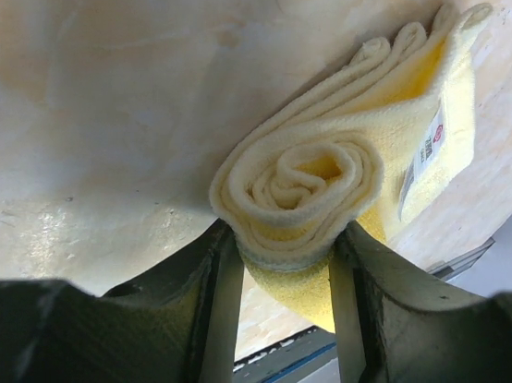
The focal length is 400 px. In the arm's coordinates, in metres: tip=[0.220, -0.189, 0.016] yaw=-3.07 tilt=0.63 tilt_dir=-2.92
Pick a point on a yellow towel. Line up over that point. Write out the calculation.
Yellow towel: pixel (311, 175)
Where the gripper would land: (267, 194)
Offset right in the picture ≈ 0.000 m
Offset up in the picture ≈ 0.031 m
Picture right, in the arm's axes = (cos(yaw), sin(yaw)) = (cos(-3.07), sin(-3.07)) = (-0.997, -0.072)
Picture up, in the arm's axes = (-sin(yaw), cos(yaw)) = (0.072, -0.997)
Move = offset right * picture right + offset up * picture up = 0.000 * (-0.997, -0.072) + 0.031 * (0.072, -0.997) = (0.002, -0.031) m
Goal = tip + move = (0.220, -0.189) + (0.002, -0.031) = (0.222, -0.220) m
Distance to move = sqrt(0.002^2 + (-0.031)^2) = 0.031 m
Lined up before the move (within 0.02 m)? 0.031 >= 0.02, so no
